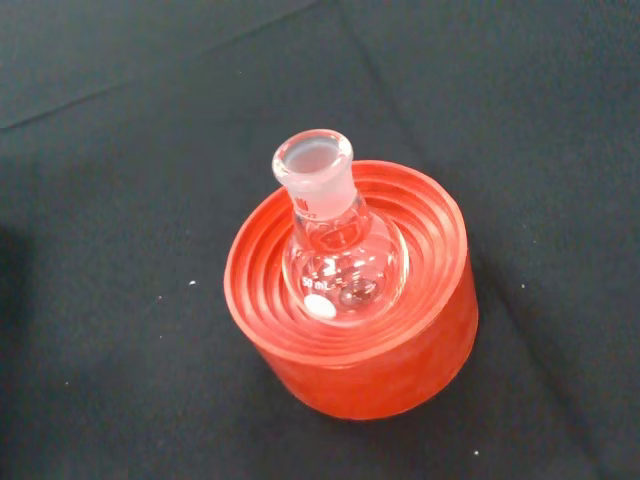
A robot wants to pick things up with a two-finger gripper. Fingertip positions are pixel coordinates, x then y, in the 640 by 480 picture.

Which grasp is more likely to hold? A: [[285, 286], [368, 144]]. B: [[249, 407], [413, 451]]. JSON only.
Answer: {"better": "A", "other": "slips"}

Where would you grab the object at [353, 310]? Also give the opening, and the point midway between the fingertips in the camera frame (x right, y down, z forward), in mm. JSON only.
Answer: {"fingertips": [[233, 233], [409, 154]], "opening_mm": 73, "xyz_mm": [0, -18, 230]}

